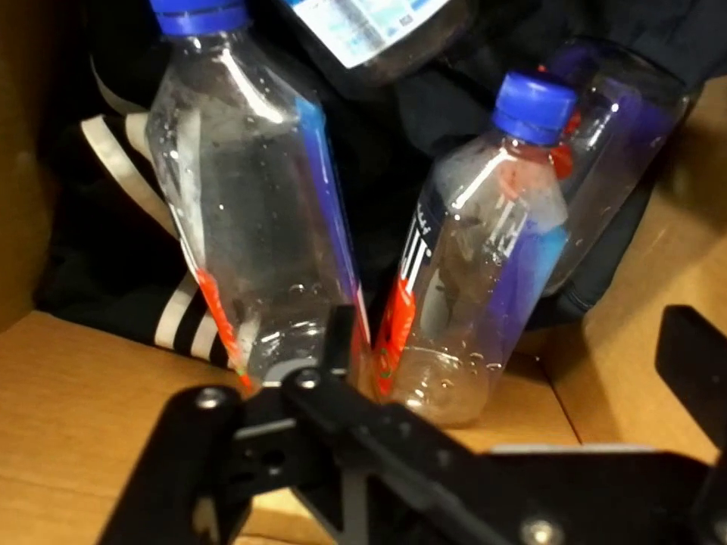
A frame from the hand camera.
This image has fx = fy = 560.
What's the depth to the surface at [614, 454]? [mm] 94 millimetres.
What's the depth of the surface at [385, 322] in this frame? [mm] 291 millimetres.
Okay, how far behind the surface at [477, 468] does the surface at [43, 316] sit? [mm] 218 millimetres.
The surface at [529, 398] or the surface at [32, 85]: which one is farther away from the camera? The surface at [529, 398].
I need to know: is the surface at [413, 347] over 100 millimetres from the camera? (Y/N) Y.
